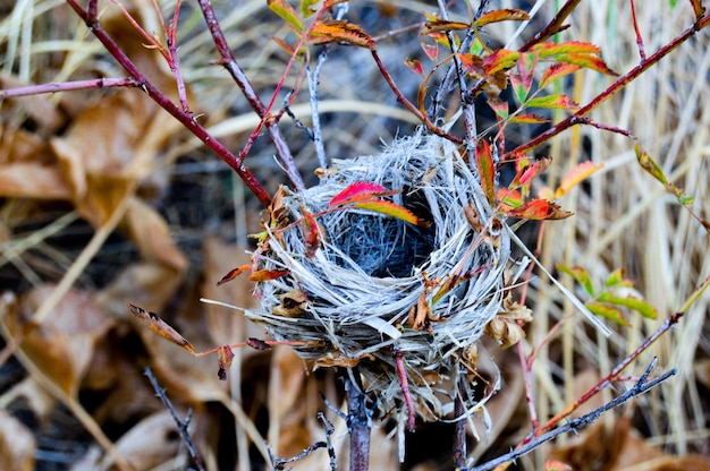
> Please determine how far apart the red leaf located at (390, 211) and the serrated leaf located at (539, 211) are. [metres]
0.046 meters
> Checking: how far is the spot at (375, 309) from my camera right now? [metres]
0.355 meters
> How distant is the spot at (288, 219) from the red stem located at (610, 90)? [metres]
0.115 meters
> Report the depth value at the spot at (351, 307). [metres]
0.356 meters
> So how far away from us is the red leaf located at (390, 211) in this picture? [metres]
0.344 meters
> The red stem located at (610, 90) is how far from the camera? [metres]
0.342 meters
